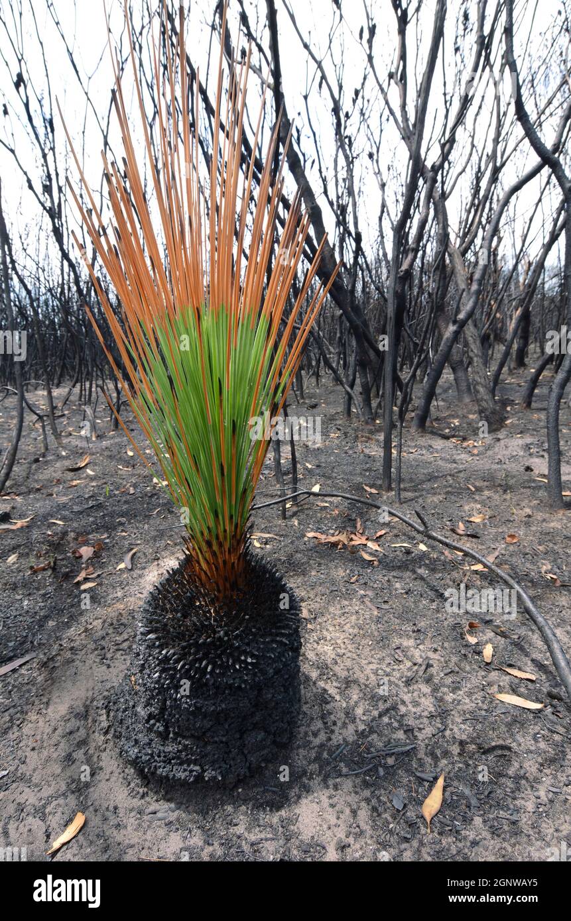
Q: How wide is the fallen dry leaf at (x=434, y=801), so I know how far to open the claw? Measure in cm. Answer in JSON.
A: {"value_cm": 2.7}
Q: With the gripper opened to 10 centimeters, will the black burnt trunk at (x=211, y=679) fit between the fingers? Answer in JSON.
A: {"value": false}
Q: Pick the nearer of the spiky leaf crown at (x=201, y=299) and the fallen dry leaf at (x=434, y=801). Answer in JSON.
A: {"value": "spiky leaf crown"}
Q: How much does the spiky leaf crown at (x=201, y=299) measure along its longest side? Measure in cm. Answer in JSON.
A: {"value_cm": 86.3}
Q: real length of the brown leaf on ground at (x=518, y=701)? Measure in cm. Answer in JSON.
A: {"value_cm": 10.4}
